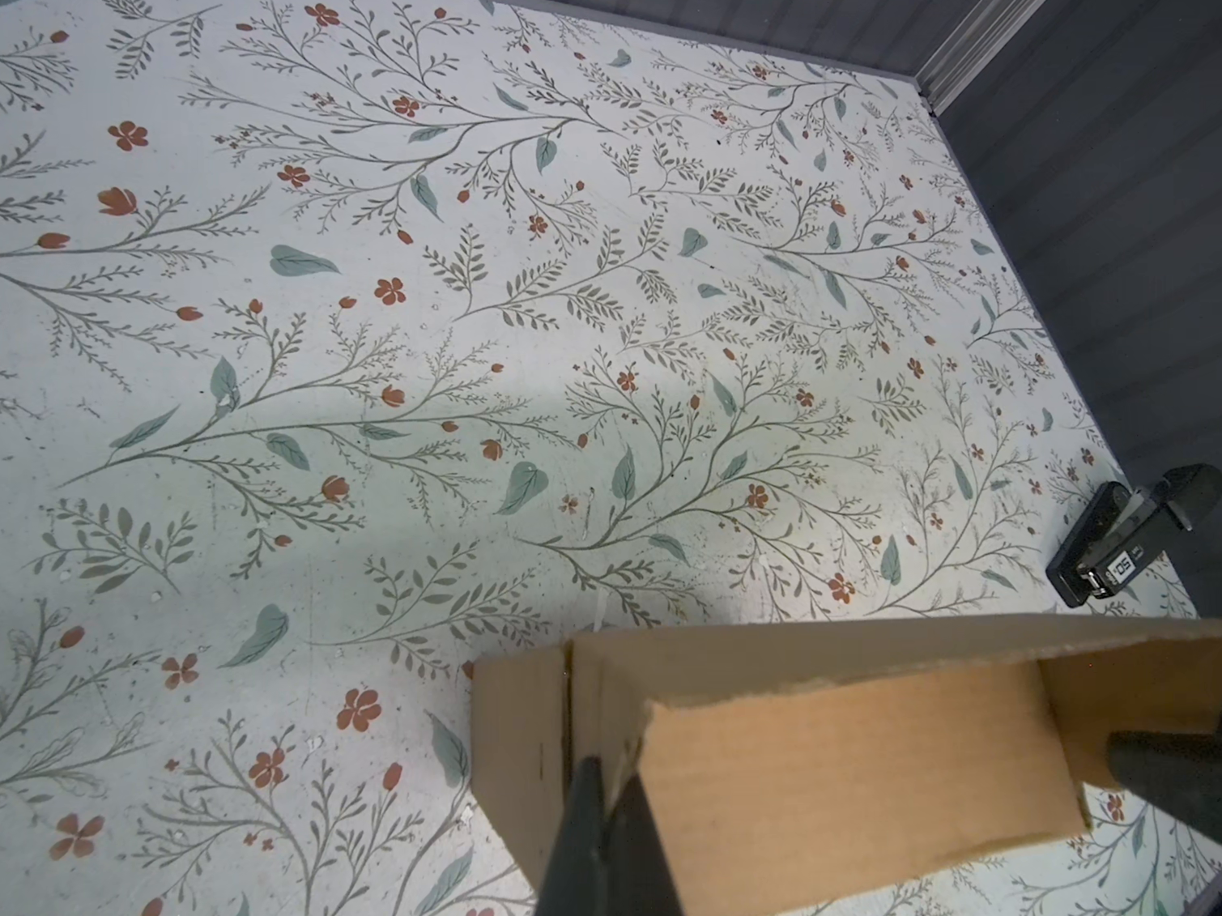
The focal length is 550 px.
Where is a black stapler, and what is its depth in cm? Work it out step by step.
Pixel: (1130, 526)
Edge pixels: (1054, 588), (1197, 464)
Span in the image = √((1197 − 1054)² + (588 − 464)²) = 189 px
True span ≈ 14.8 cm
Distance from the camera = focal length × true span / span in the image = 550 × 14.8 / 189 = 43.1 cm
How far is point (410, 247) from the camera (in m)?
0.310
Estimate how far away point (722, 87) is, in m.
0.475
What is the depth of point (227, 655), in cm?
21.9
